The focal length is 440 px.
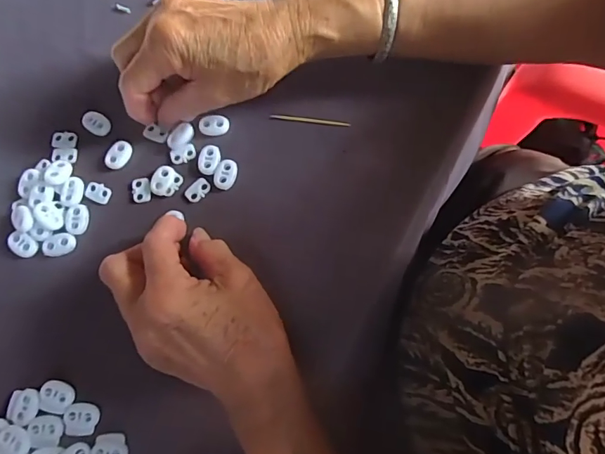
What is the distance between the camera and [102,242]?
0.318m

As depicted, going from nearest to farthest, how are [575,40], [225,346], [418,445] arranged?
[225,346]
[575,40]
[418,445]

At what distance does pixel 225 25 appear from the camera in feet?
0.890

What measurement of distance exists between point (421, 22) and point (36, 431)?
1.184 ft

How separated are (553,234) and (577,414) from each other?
4.81 inches

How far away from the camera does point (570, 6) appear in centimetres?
25.6

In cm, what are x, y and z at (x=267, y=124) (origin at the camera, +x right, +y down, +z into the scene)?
(-2.7, -7.9, 33.4)

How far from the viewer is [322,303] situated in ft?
1.017

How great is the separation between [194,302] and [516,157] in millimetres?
324

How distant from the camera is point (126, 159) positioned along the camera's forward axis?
1.092 feet

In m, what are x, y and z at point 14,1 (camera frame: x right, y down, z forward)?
(-0.247, -0.194, 0.383)

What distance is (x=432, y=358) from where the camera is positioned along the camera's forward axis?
12.04 inches

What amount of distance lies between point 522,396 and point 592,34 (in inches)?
8.85

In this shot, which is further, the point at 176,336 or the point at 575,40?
the point at 575,40

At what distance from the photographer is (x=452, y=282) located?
309 mm

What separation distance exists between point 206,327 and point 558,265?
21.0 centimetres

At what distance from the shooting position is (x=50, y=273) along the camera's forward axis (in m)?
0.315

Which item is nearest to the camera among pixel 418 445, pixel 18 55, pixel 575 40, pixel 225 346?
pixel 225 346

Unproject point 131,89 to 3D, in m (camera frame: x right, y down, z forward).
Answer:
(-0.113, -0.091, 0.292)

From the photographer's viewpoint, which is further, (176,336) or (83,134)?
(83,134)

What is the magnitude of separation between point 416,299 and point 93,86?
0.998 ft

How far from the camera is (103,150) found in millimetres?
336
